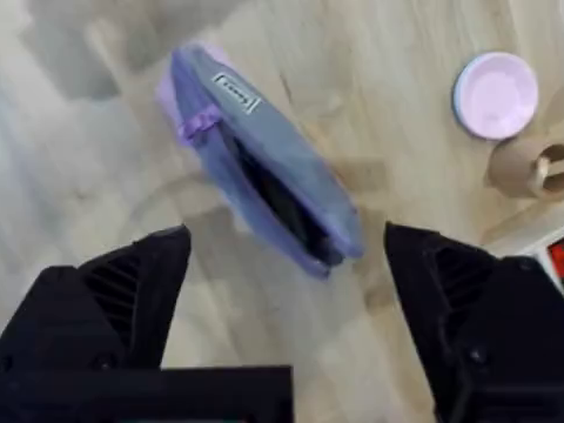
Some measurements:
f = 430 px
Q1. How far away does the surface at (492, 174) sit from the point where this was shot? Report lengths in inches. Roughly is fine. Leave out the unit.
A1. 17

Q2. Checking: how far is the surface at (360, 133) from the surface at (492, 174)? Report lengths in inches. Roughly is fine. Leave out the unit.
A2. 6

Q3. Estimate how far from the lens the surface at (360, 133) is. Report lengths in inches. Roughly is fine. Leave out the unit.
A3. 16

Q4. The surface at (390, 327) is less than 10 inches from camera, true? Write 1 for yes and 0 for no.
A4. 0

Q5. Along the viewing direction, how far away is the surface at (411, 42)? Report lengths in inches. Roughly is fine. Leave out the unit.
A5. 16

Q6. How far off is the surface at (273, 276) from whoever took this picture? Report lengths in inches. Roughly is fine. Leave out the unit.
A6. 17

